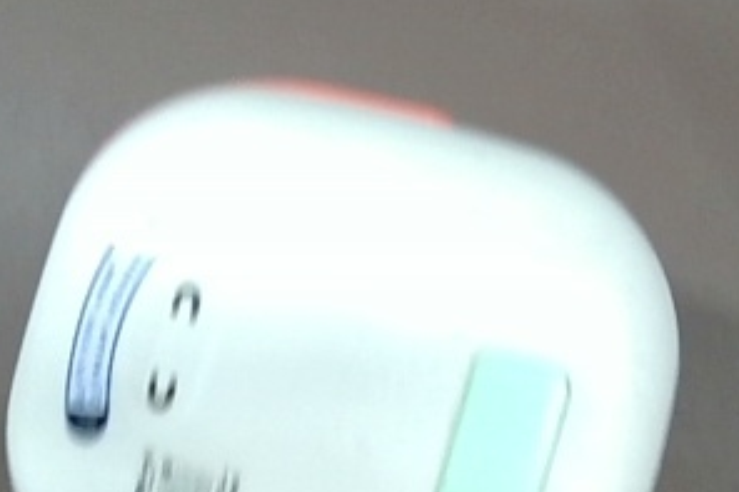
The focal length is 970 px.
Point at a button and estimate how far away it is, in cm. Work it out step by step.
Location: (500, 450)
Edges: (453, 429), (554, 458)
Size in pixels = √((554 − 453)² + (458 − 429)²) = 105 px
Actual size ≈ 2.8 cm
Distance = focal length × actual size ÷ size in pixels = 970 × 2.8 ÷ 105 = 25.9 cm
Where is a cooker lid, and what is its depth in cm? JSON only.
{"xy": [338, 423], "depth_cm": 26.1}
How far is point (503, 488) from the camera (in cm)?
25.6
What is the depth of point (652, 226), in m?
0.430
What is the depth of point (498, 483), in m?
0.256
